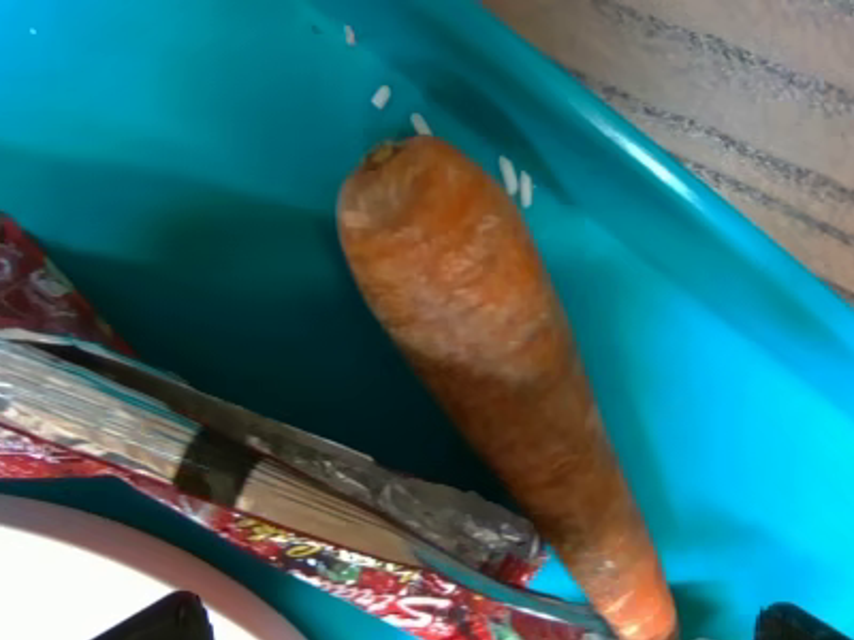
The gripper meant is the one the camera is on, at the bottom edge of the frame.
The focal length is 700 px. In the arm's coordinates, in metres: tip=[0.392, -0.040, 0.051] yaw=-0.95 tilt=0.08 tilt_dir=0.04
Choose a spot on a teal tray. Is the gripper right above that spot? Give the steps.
Teal tray: at (163, 124)
Where the gripper would land: (472, 526)
Error right in the picture ~ -0.054 m
Error up in the picture ~ 0.064 m
Picture right, in the arm's axes = (cos(yaw), sin(yaw)) = (cos(-0.95), sin(-0.95)) = (0.582, -0.813)
Picture up, in the arm's axes = (-sin(yaw), cos(yaw)) = (0.813, 0.582)
Move = error right * picture right + error up * picture up = -0.054 * (0.582, -0.813) + 0.064 * (0.813, 0.582) = (0.021, 0.081) m
Goal = tip + move = (0.392, -0.040) + (0.021, 0.081) = (0.413, 0.041) m
Distance to move = sqrt(0.021**2 + 0.081**2) = 0.084 m
Lined up (within 0.02 m)? 0.084 >= 0.02, so no
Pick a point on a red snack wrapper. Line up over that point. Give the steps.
Red snack wrapper: at (389, 540)
Where the gripper would land: (472, 526)
Error right in the picture ~ -0.013 m
Error up in the picture ~ 0.008 m (measured parallel to the ground, though from here the point appears below the landing spot)
Picture right, in the arm's axes = (cos(yaw), sin(yaw)) = (cos(-0.95), sin(-0.95)) = (0.582, -0.813)
Picture up, in the arm's axes = (-sin(yaw), cos(yaw)) = (0.813, 0.582)
Move = error right * picture right + error up * picture up = -0.013 * (0.582, -0.813) + 0.008 * (0.813, 0.582) = (-0.001, 0.015) m
Goal = tip + move = (0.392, -0.040) + (-0.001, 0.015) = (0.391, -0.025) m
Distance to move = sqrt((-0.001)**2 + 0.015**2) = 0.015 m
Lined up already (within 0.02 m)? 0.015 < 0.02, so yes
